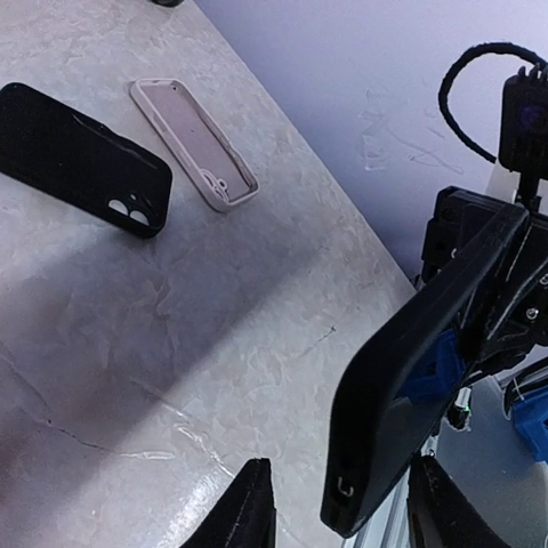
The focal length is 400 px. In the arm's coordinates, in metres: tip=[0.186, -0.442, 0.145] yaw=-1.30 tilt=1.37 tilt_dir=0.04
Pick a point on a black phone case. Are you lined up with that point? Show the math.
Black phone case: pixel (31, 137)
Going straight down, the gripper lands at: (340, 474)
Gap right in the image ≈ -0.153 m
Gap up in the image ≈ 0.173 m
Image right, in the arm's axes = (cos(yaw), sin(yaw)) = (cos(-1.30), sin(-1.30)) = (0.267, -0.964)
Image up, in the arm's axes = (-sin(yaw), cos(yaw)) = (0.964, 0.267)
Move = gap right × image right + gap up × image up = -0.153 × (0.267, -0.964) + 0.173 × (0.964, 0.267) = (0.126, 0.194) m
New position = tip + move = (0.186, -0.442) + (0.126, 0.194) = (0.312, -0.248) m
Distance to move = √(0.126² + 0.194²) = 0.231 m
Lined up (within 0.02 m)? 0.231 ≥ 0.02, so no
